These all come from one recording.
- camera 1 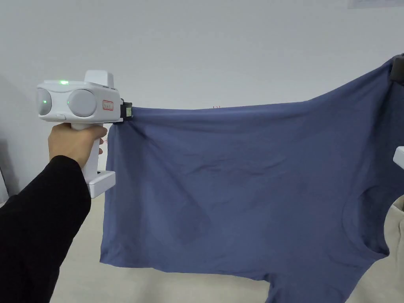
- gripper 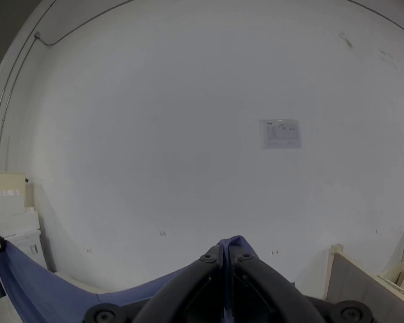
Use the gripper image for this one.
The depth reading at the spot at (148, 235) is 90.4 cm.
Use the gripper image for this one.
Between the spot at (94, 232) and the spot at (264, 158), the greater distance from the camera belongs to the spot at (94, 232).
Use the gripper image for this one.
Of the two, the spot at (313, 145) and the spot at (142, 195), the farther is the spot at (142, 195).
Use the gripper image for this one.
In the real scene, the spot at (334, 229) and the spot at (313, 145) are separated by 50.5 cm, point to point.
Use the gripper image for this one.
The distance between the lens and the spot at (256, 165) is 84.6 cm.
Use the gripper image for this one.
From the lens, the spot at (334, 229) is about 70.9 cm away.
